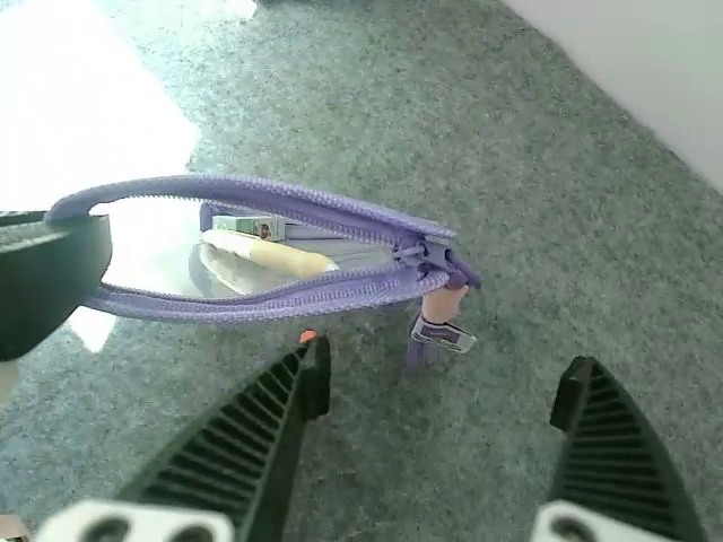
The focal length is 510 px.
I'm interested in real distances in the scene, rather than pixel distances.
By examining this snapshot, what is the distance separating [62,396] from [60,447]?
0.029m

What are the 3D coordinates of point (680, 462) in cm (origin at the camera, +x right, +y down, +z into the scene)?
(19.4, 12.0, 32.1)

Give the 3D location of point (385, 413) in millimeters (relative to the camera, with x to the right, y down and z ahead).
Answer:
(8, 87, 313)

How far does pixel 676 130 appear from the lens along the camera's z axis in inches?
15.60

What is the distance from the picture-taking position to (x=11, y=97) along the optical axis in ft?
1.204

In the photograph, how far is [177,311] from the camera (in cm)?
15.8

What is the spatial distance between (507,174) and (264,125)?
0.607 ft

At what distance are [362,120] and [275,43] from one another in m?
0.097

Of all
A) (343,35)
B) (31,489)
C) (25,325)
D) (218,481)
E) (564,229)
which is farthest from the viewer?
(343,35)

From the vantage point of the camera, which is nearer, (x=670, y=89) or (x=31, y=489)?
(x=31, y=489)

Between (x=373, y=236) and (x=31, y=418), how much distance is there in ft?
0.844

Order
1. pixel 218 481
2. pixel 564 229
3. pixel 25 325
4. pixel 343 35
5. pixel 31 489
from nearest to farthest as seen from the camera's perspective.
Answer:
pixel 218 481, pixel 25 325, pixel 31 489, pixel 564 229, pixel 343 35

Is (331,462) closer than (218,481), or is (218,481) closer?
(218,481)

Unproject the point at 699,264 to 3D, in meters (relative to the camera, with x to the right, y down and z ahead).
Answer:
(0.239, -0.005, 0.372)

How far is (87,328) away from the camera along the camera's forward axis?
0.314 m

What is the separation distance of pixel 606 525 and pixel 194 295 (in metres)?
0.296

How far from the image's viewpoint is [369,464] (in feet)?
0.990

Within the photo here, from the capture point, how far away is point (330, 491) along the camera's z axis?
295 mm

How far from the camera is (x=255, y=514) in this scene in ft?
0.258

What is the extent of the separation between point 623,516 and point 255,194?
0.380 feet

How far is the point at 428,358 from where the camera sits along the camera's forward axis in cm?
32.8

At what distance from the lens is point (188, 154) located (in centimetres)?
36.3

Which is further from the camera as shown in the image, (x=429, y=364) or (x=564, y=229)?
(x=564, y=229)
